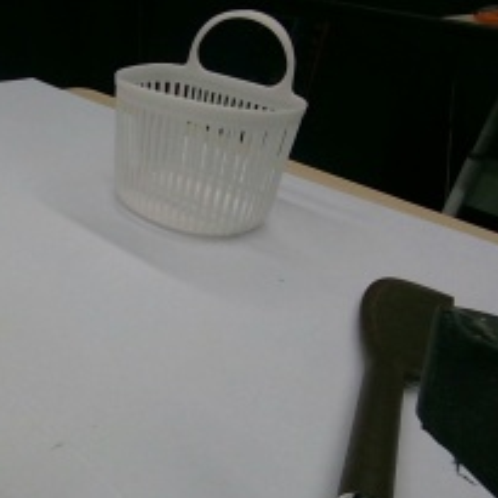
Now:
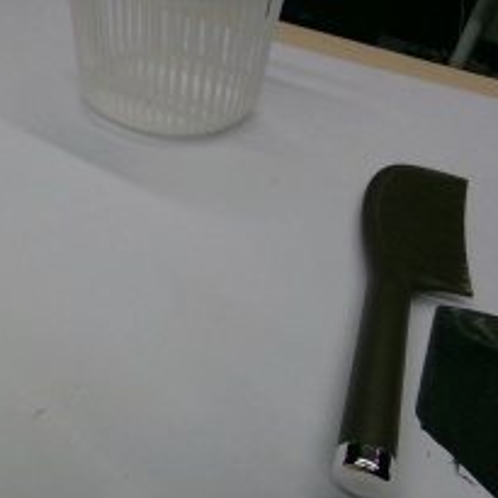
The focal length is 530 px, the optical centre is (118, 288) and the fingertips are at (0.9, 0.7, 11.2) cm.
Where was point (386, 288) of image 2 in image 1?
[381, 373]
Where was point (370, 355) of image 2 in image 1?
[367, 424]
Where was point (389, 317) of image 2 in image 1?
[385, 395]
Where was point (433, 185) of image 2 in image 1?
[423, 297]
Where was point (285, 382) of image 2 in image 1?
[288, 443]
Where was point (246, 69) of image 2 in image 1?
[260, 190]
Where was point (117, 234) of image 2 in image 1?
[138, 305]
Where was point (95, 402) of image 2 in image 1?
[111, 441]
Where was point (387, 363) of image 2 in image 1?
[383, 429]
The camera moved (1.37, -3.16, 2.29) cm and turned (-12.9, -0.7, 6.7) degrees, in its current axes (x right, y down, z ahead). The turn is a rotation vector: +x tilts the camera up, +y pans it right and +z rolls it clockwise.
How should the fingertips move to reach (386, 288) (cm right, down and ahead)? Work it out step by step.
In image 1: (381, 373)
Lens distortion: small
Without the rotation = (381, 373) rotated by (12.9, 0.7, -6.7) degrees = (389, 222)
Shift in y = 222 - 288 = -66 px
Pixels from centre = 222 - 288 = -66 px
Depth = (focal length × move down - pixels from centre × move ahead) / shift = (530 × (-3.16) - (-66) × 2.29) / (-66) = (-1674.8 - (-151.14)) / (-66) = -1523.66 / (-66) = 23.1 cm
Right of the camera = (x - centre x) × depth / focal length = (386 - 118) × 23.1 / 530 = 11.7 cm
Down from the camera = (y - centre y) × depth / focal length = (288 - 288) × 23.1 / 530 = 0.0 cm
Offset = (right, down, depth) - fingertips = (11.7, 0.0, 23.1) - (0.9, 0.7, 11.2) = (10.8, -0.7, 11.9) cm
Would the fingertips close on that exact spot? no
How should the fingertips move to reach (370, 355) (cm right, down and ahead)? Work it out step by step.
In image 1: (367, 424)
Lens distortion: small
Without the rotation = (367, 424) rotated by (12.9, 0.7, -6.7) degrees = (376, 273)
Shift in y = 273 - 355 = -82 px
Pixels from centre = 273 - 288 = -15 px
Depth = (focal length × move down - pixels from centre × move ahead) / shift = (530 × (-3.16) - (-15) × 2.29) / (-82) = (-1674.8 - (-34.35)) / (-82) = -1640.45 / (-82) = 20.0 cm
Right of the camera = (x - centre x) × depth / focal length = (370 - 118) × 20.0 / 530 = 9.5 cm
Down from the camera = (y - centre y) × depth / focal length = (355 - 288) × 20.0 / 530 = 2.5 cm
Offset = (right, down, depth) - fingertips = (9.5, 2.5, 20.0) - (0.9, 0.7, 11.2) = (8.6, 1.8, 8.8) cm
Would the fingertips close on that exact spot? no
